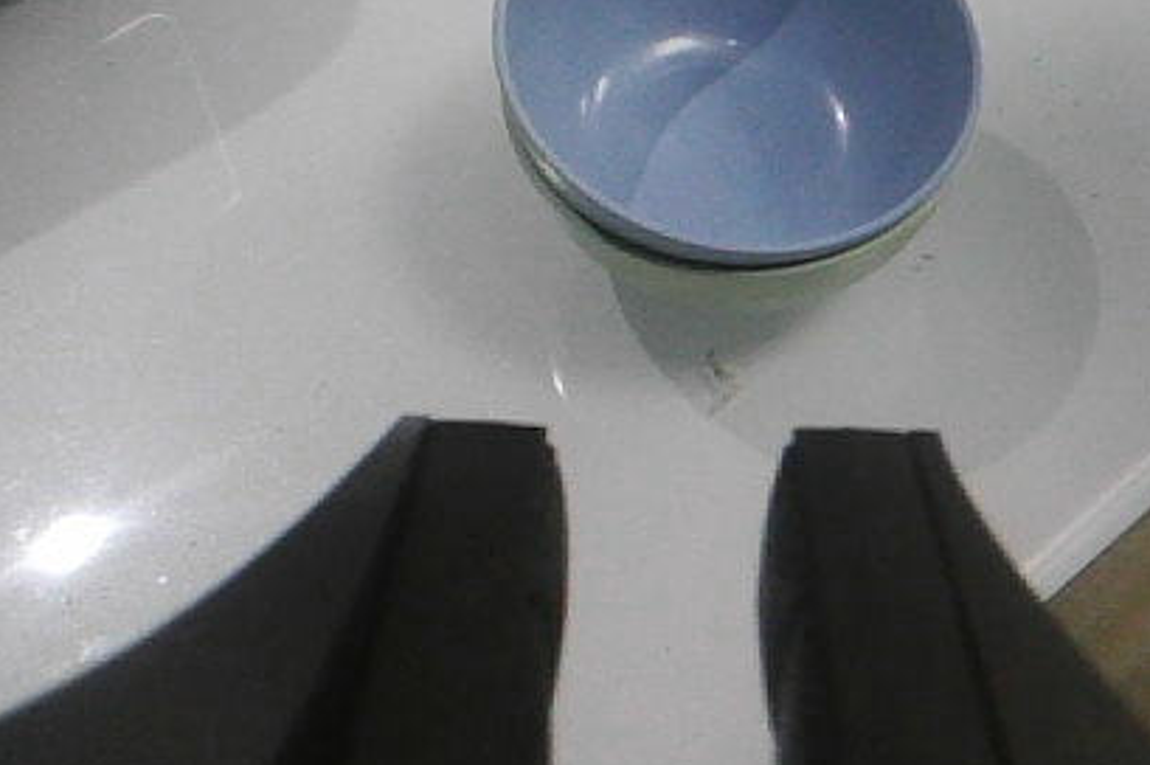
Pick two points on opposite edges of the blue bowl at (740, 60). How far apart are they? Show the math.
Actual span ≈ 13.3 cm
Edges: (499, 61), (977, 61)
Span in the image = 977 - 499 = 478 px
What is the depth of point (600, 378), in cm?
39.9
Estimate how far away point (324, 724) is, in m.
0.08
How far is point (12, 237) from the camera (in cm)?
43.3
